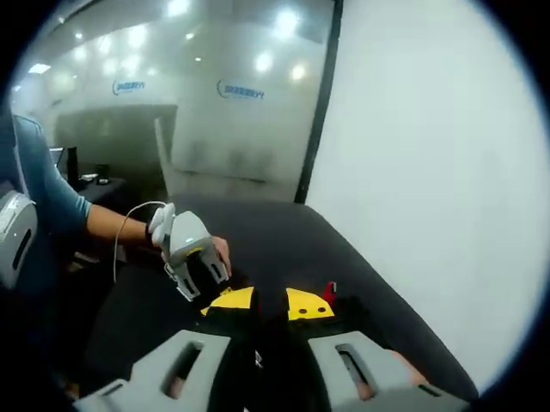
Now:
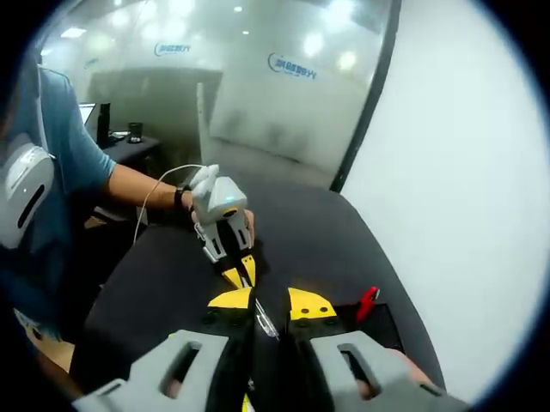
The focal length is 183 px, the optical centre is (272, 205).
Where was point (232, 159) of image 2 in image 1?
[198, 188]
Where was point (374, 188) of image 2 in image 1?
[336, 193]
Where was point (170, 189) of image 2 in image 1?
[141, 226]
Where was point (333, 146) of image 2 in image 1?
[291, 160]
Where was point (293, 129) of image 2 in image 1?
[250, 151]
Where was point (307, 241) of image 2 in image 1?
[276, 255]
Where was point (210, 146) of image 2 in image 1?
[174, 179]
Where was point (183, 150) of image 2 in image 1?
[150, 185]
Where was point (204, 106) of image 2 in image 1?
[163, 140]
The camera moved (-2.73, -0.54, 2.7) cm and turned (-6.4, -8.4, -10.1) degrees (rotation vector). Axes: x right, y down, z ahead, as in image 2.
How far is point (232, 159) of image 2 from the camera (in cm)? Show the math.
Same point in image 1: (198, 188)
Lens distortion: too large to triangulate
Depth ≈ 94.3 cm
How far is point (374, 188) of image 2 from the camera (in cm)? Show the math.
Same point in image 1: (336, 193)
Lens distortion: too large to triangulate
Depth ≈ 69.0 cm
